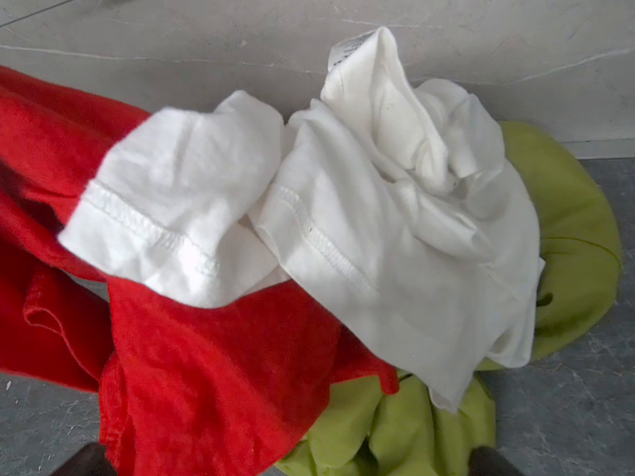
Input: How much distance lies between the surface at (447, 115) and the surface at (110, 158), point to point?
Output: About 171 mm
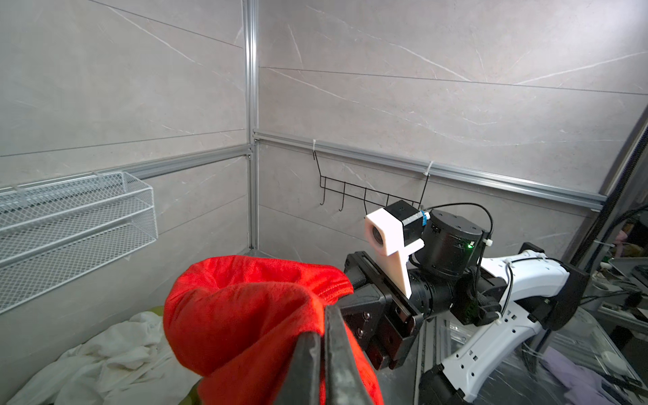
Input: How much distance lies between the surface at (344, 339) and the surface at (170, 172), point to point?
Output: About 724 mm
